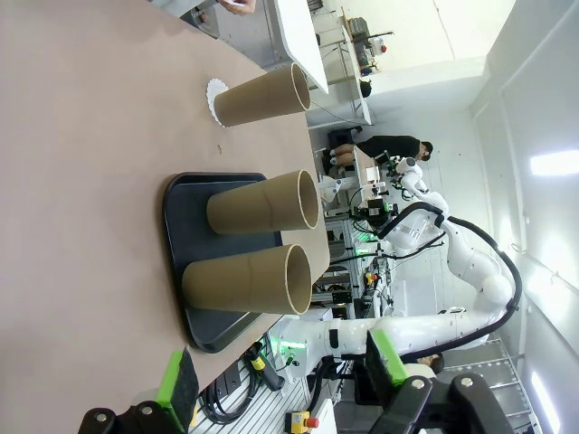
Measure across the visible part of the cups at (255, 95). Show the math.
Real span ≈ 17.8 cm
Edges: (208, 105), (308, 86)
Span in pixels = √((308 − 208)² + (105 − 86)²) = 102 px
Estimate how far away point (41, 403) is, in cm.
20.8
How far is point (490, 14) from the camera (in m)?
3.241
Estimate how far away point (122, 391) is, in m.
0.304
